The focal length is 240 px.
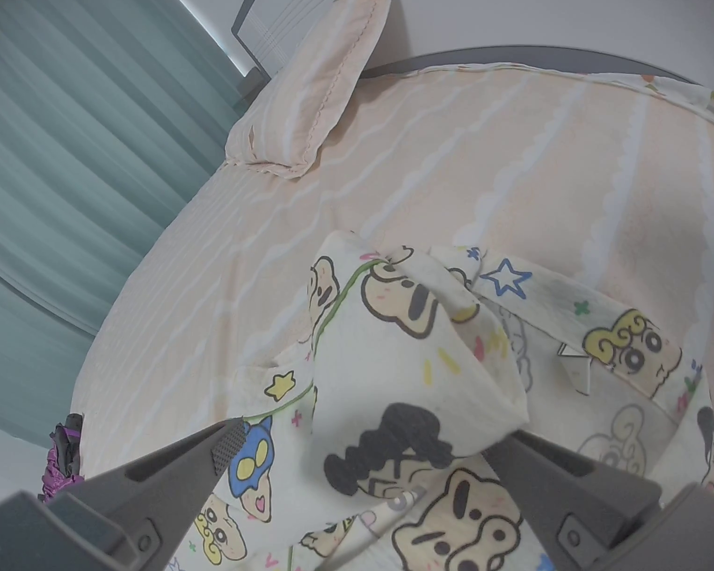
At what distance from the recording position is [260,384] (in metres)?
0.138

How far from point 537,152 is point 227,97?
1.585 m

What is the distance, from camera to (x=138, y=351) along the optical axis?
33.7 cm

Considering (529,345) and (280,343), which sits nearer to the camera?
(529,345)

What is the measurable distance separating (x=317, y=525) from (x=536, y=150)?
28.5cm

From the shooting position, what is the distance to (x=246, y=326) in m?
0.203

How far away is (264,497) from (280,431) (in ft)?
0.113

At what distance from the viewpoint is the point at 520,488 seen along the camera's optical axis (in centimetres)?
5.2

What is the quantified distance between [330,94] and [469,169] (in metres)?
0.306

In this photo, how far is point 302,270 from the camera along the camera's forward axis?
206mm

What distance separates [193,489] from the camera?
4.8cm

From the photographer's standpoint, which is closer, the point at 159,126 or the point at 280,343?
the point at 280,343

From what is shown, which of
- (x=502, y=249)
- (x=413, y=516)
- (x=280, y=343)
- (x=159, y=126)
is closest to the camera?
(x=413, y=516)

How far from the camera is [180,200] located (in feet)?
3.693

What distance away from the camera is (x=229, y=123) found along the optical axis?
1.150 metres

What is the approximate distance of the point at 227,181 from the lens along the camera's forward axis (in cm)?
59.2

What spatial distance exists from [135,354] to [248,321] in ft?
1.174

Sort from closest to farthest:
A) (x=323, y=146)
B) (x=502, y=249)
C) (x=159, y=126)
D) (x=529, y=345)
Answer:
(x=529, y=345) → (x=502, y=249) → (x=323, y=146) → (x=159, y=126)

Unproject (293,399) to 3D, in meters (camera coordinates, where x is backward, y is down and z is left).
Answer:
(-0.119, 0.061, 0.034)

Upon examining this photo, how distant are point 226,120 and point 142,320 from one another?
4.203 feet

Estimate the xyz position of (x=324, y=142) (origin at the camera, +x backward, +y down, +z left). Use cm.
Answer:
(-36.3, -23.3, 5.2)

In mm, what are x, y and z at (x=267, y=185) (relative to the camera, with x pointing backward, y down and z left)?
(-375, -167, 147)

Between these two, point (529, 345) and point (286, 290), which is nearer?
point (529, 345)
